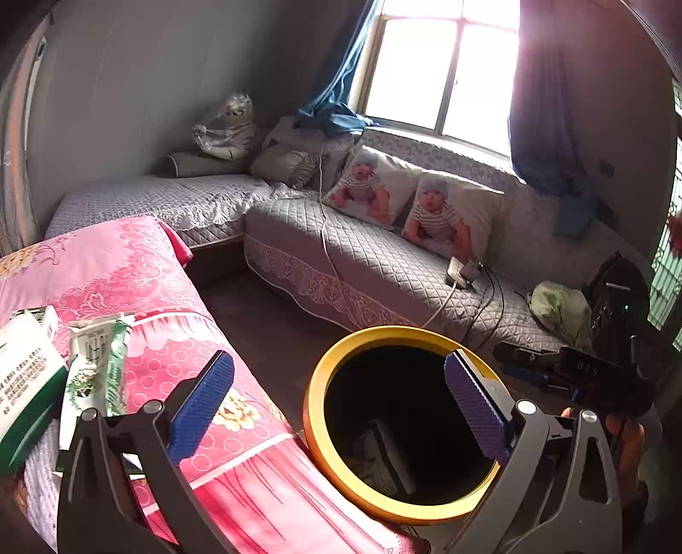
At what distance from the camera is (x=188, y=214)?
89.6 cm

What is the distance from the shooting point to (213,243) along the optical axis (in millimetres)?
1016

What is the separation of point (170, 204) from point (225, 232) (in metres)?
0.281

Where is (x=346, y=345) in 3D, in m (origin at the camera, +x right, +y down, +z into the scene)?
(0.006, 0.085, 0.319)

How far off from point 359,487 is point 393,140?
1.533 m

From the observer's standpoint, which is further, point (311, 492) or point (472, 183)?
point (472, 183)

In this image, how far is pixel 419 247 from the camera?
3.475 feet

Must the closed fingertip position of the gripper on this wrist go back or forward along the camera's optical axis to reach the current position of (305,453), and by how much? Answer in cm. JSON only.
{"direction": "forward", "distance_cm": 6.6}

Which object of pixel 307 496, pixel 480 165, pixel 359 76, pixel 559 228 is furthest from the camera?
pixel 359 76

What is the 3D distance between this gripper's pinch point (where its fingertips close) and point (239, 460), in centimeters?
12.1

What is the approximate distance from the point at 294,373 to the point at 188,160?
1448 mm

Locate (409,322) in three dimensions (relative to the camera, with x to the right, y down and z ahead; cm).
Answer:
(19.2, 12.9, 71.6)

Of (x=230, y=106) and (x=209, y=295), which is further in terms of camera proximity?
(x=230, y=106)

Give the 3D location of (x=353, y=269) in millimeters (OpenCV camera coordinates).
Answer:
(37, -23, 803)

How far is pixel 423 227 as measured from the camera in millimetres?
1060

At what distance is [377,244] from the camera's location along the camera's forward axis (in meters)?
0.940

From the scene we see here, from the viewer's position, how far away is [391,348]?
358 mm

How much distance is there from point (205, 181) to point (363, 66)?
1.504 meters

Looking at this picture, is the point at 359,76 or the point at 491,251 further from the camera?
the point at 359,76

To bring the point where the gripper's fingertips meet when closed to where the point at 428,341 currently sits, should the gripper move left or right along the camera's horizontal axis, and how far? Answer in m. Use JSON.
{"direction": "right", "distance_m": 0.127}

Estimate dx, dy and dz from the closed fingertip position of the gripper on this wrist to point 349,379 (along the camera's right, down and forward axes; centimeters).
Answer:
(1.2, 10.3, 20.4)

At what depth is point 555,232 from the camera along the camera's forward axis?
88.6cm

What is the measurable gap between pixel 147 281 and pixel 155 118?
1.728 metres

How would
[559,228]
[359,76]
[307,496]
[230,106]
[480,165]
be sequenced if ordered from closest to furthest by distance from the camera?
1. [307,496]
2. [559,228]
3. [480,165]
4. [230,106]
5. [359,76]

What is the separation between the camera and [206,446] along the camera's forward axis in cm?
14.3

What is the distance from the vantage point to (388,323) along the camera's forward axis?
0.756 metres

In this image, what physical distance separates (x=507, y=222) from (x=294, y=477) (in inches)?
49.27
